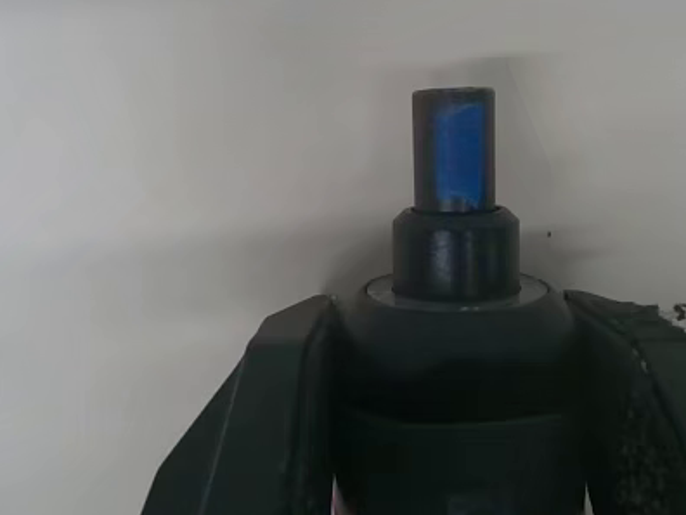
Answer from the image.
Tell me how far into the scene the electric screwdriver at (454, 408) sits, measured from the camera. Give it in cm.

7.9 cm

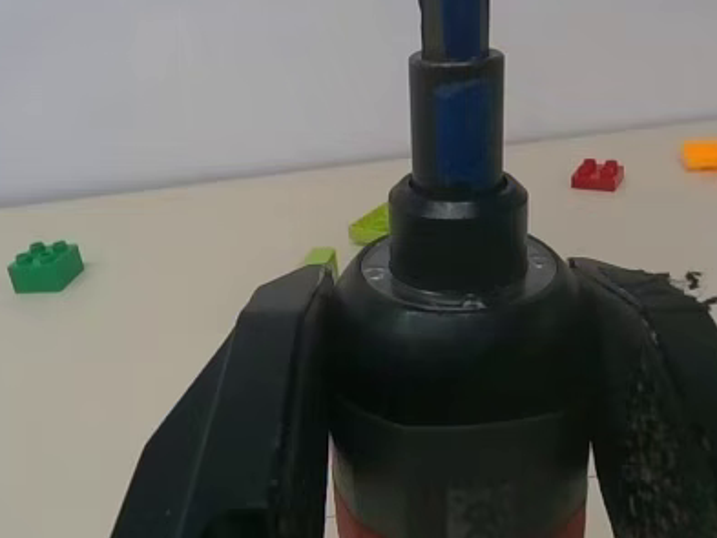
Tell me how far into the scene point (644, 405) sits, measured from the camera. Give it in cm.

7.0 cm

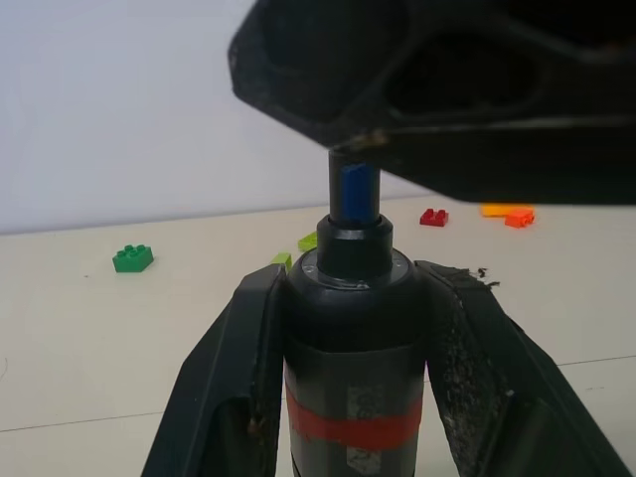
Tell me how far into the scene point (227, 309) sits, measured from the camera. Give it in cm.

7.8 cm

